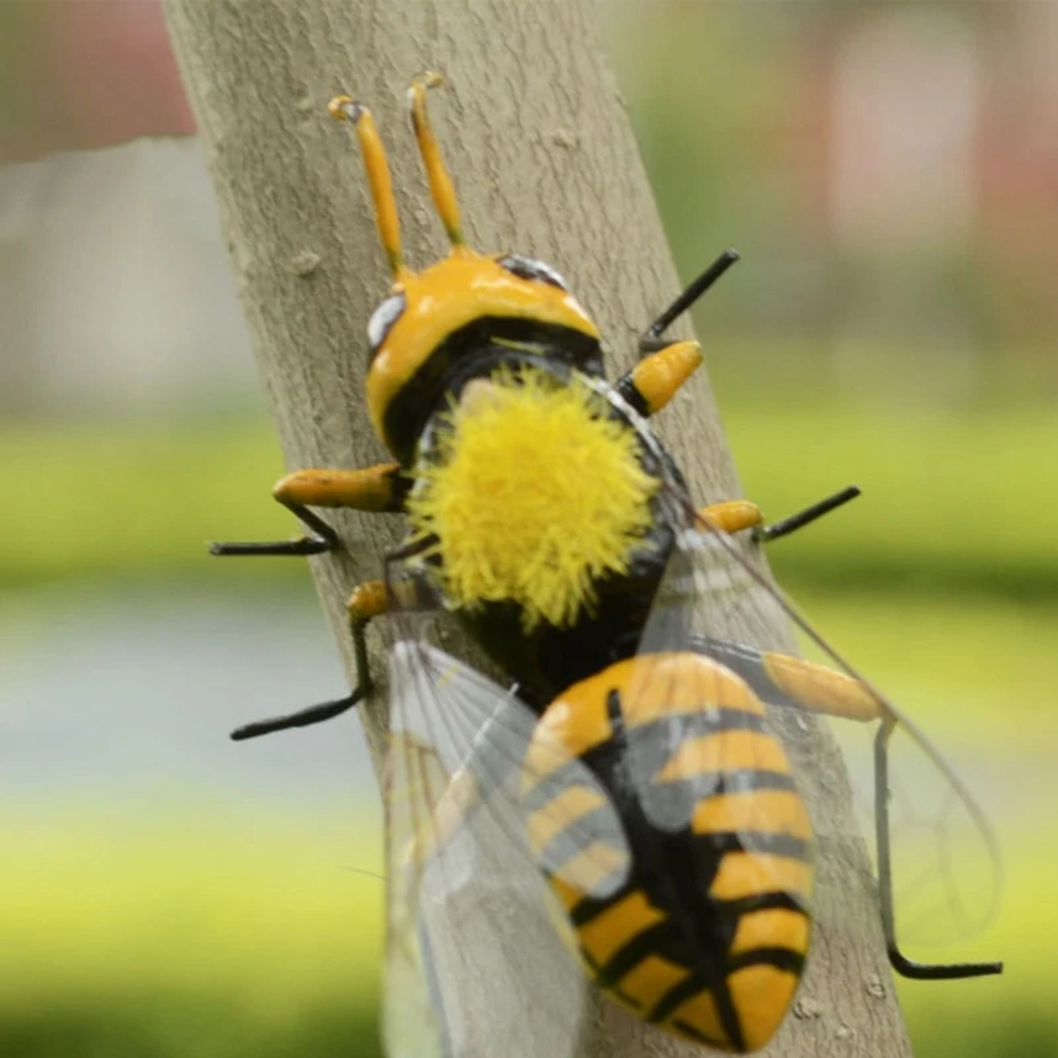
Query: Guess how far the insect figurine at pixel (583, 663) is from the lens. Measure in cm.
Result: 25.4cm.
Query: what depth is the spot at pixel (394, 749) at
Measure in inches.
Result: 10.2in.
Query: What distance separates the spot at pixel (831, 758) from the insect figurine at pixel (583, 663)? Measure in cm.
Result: 3.5cm.
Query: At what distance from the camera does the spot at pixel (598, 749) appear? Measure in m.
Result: 0.243m.
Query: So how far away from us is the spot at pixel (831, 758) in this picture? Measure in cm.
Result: 26.1cm.
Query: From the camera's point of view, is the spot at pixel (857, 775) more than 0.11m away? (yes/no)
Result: Yes.
